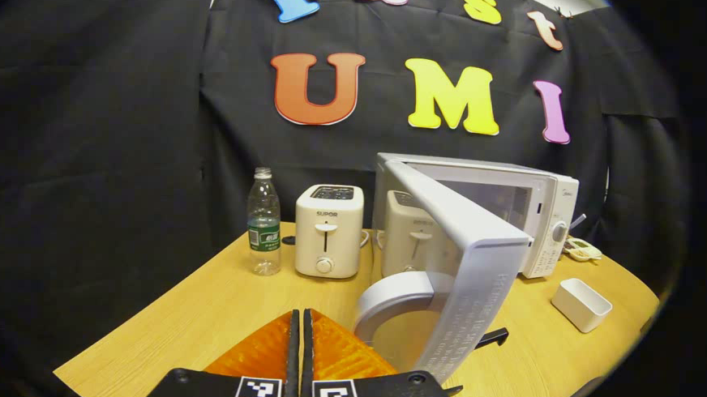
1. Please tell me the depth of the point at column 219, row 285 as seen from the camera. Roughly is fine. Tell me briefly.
Roughly 0.38 m.
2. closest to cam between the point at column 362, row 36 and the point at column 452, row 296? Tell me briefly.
The point at column 452, row 296 is closer to the camera.
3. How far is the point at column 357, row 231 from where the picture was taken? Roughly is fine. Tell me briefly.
Somewhere near 0.44 m.
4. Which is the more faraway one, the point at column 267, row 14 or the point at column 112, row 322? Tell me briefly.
It's the point at column 267, row 14.
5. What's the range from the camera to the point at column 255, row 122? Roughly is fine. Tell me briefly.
It's 0.74 m away.
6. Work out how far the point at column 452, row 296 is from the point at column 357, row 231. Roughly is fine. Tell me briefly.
It comes to 0.34 m.
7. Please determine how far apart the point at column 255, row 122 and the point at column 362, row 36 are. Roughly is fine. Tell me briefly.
approx 0.50 m
